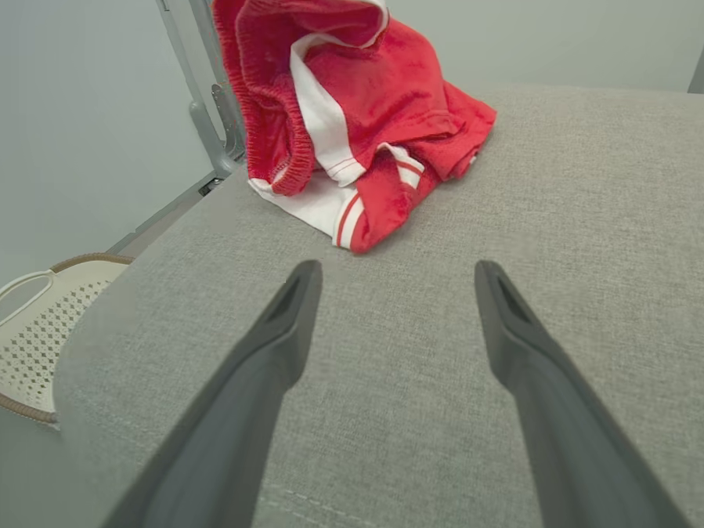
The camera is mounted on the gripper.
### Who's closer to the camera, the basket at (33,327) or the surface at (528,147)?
the surface at (528,147)

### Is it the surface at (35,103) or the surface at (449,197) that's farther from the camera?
the surface at (35,103)

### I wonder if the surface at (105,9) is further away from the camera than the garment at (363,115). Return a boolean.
true

